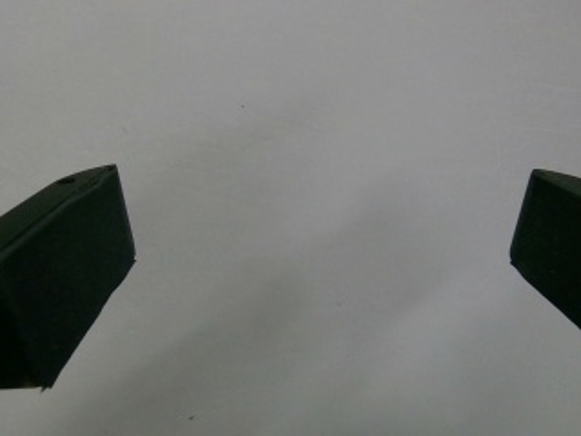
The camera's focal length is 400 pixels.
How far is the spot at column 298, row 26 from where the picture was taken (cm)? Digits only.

21.7

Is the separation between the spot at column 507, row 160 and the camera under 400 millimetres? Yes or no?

yes

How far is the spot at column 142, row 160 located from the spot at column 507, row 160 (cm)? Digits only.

16.8

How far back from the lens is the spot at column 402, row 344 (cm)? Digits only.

14.5

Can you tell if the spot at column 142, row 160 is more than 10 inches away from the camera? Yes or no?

no

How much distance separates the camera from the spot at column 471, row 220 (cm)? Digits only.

16.8

